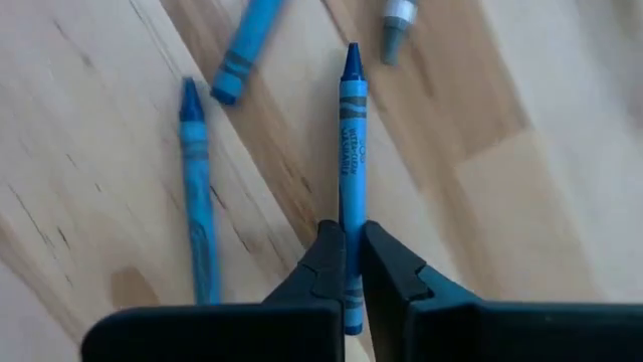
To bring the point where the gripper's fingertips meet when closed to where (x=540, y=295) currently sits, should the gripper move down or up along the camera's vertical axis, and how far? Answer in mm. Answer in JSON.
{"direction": "down", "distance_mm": 24}

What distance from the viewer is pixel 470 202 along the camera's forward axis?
0.11 m

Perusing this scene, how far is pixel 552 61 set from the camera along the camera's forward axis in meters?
0.10

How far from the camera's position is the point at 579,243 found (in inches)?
4.61

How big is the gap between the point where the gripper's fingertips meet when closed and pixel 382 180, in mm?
20

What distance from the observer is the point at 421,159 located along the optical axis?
0.11m

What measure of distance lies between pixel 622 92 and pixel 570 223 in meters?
0.05

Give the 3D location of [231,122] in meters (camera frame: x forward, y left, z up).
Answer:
(0.108, 0.032, 0.019)

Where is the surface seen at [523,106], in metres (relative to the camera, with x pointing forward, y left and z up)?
(0.108, -0.065, 0.025)

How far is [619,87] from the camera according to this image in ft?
0.35

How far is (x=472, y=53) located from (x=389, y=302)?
0.08 m

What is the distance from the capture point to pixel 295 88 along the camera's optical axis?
0.349ft

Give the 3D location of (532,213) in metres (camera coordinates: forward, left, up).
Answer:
(0.115, -0.072, -0.012)

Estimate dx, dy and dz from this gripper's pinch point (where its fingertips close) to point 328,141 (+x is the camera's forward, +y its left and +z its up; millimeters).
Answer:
(0, 11, 32)

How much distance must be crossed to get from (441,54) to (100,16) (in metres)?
0.11

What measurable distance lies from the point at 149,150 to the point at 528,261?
140 mm

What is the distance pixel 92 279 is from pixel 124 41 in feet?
0.28

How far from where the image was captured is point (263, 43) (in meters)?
0.10

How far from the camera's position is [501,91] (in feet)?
0.35

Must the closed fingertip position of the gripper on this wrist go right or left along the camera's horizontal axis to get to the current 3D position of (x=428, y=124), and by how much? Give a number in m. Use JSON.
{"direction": "right", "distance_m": 0.023}

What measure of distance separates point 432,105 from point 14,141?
0.14 metres

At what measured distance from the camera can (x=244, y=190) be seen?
4.42 inches
